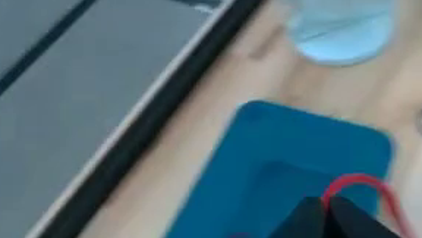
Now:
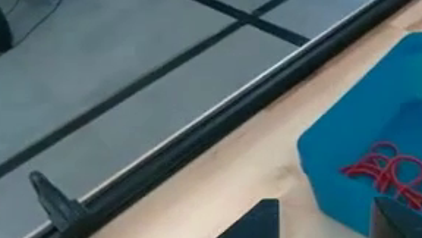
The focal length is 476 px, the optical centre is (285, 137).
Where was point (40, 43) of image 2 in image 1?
out of view
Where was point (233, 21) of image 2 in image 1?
out of view
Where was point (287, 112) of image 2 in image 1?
[133, 205]
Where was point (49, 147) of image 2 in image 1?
out of view
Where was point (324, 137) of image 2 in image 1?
out of view
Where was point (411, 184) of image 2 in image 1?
out of view
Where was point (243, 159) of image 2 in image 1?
out of view
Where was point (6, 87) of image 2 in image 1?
out of view
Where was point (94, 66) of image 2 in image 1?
out of view
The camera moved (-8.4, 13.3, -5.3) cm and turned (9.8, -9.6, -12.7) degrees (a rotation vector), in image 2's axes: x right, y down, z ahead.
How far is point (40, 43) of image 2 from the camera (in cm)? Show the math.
In image 1: out of view, so can't triangulate
Depth by eye ≈ 247.1 cm
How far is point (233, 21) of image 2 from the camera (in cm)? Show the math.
In image 1: out of view, so can't triangulate
Depth by eye ≈ 236.1 cm
